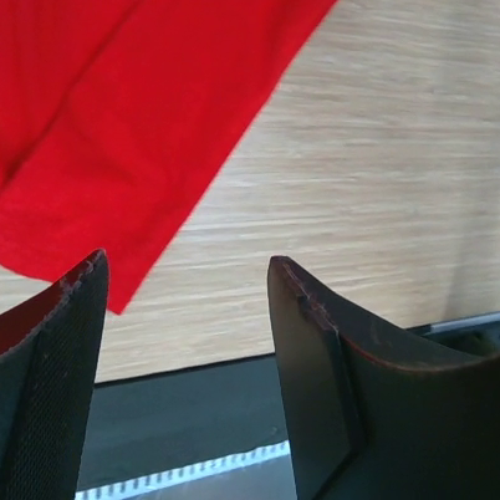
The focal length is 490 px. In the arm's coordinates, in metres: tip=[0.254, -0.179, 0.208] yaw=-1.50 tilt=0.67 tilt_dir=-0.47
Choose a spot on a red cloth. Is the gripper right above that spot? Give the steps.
Red cloth: at (47, 113)
Spot straight below the gripper: (81, 146)
Offset right in the picture ~ -0.020 m
Offset up in the picture ~ 0.021 m
Picture right, in the arm's axes = (cos(yaw), sin(yaw)) = (cos(-1.50), sin(-1.50)) = (0.071, -0.997)
Picture up, in the arm's axes = (-sin(yaw), cos(yaw)) = (0.997, 0.071)
Move = offset right * picture right + offset up * picture up = -0.020 * (0.071, -0.997) + 0.021 * (0.997, 0.071) = (0.020, 0.021) m
Target = tip + move = (0.254, -0.179) + (0.020, 0.021) = (0.274, -0.158) m
Length of the move = sqrt(0.020**2 + 0.021**2) = 0.029 m
Lined up (within 0.02 m)? 0.029 >= 0.02, so no
